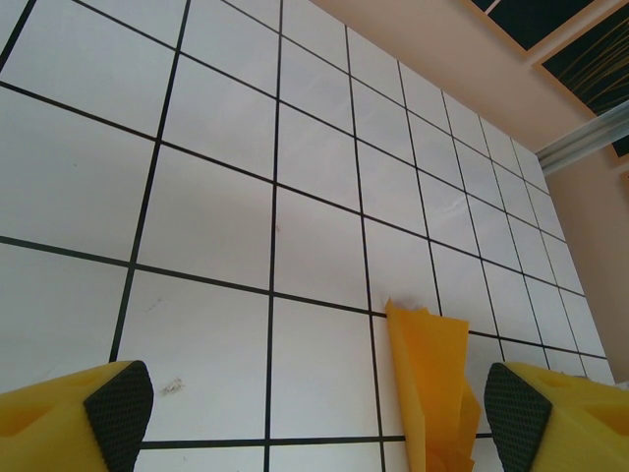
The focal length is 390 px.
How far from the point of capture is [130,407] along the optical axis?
8.5 centimetres

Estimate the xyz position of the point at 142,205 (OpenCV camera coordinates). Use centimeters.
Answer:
(-11.5, -2.2, 26.0)

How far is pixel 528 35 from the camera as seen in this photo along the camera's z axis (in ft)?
1.883

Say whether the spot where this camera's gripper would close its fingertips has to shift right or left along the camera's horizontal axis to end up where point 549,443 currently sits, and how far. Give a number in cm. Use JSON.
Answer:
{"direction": "right", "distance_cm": 4.2}

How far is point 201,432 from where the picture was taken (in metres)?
0.227

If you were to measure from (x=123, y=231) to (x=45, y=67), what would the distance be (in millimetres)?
126

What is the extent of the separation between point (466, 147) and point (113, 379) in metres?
0.612

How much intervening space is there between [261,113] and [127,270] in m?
0.196

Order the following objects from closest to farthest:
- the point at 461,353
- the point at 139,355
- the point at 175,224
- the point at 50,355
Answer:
the point at 50,355
the point at 139,355
the point at 175,224
the point at 461,353

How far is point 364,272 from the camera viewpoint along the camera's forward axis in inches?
14.13

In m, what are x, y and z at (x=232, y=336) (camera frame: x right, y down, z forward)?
(-0.054, 0.066, 0.261)

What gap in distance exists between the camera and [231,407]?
243mm

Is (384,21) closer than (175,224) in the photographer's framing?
No

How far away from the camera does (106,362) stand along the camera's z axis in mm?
213

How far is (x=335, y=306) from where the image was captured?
1.063ft

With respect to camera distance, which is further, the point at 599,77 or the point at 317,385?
the point at 599,77

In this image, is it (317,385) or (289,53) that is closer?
(317,385)

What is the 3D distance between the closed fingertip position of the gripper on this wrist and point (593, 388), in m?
0.056

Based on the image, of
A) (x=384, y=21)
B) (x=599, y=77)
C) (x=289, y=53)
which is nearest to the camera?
(x=289, y=53)

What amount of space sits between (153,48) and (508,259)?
1.616ft

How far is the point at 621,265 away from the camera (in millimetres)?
666

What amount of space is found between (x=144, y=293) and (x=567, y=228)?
78.9cm

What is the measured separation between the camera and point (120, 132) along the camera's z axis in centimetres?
27.2

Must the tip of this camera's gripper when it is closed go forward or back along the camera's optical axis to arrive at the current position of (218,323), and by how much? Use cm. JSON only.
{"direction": "forward", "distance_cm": 16.6}

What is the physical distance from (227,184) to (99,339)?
145 mm

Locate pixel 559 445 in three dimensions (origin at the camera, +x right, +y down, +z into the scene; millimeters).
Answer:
(43, 36, 67)

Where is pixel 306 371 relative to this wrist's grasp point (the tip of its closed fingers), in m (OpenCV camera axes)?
(-0.006, 0.063, 0.190)
